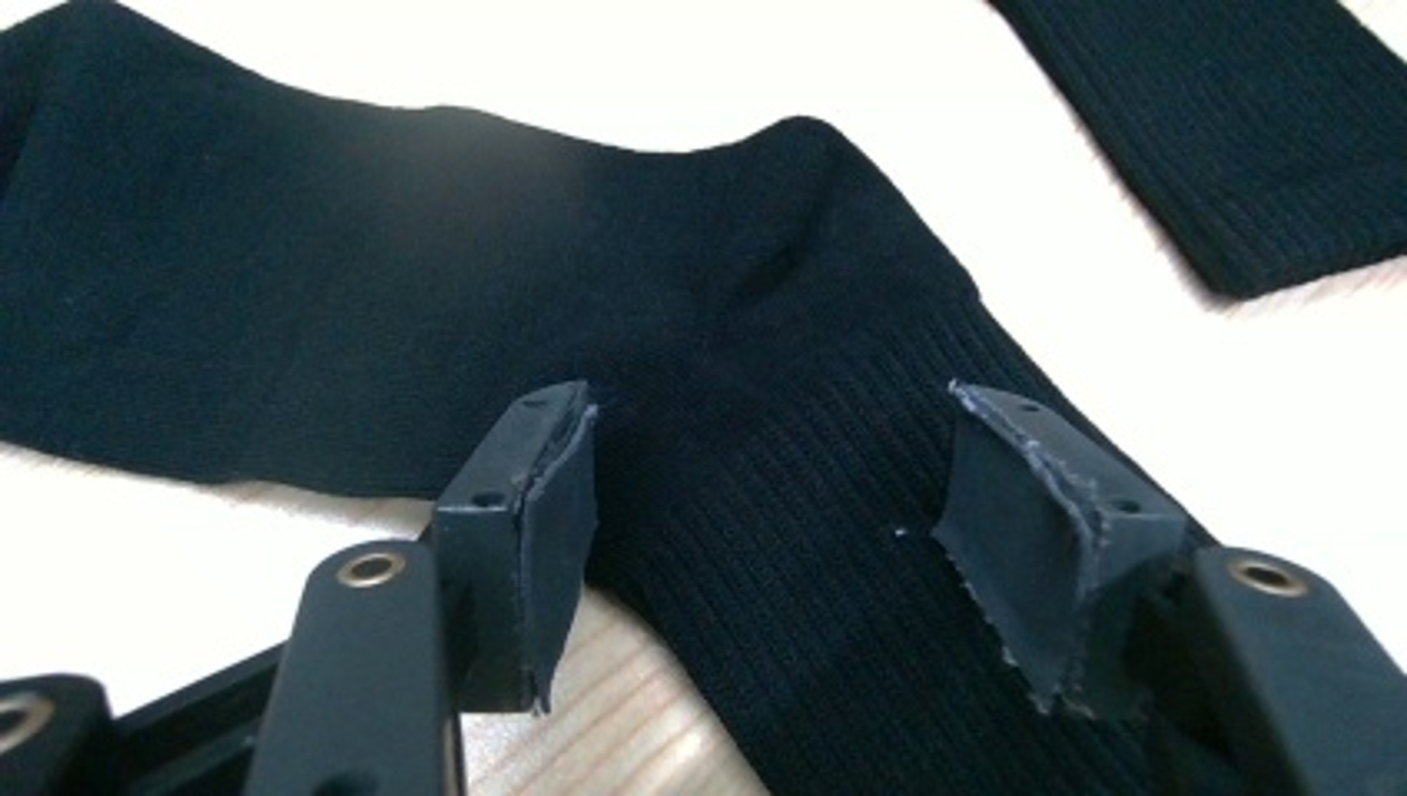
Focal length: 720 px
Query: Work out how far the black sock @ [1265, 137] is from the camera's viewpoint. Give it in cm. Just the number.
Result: 14.4
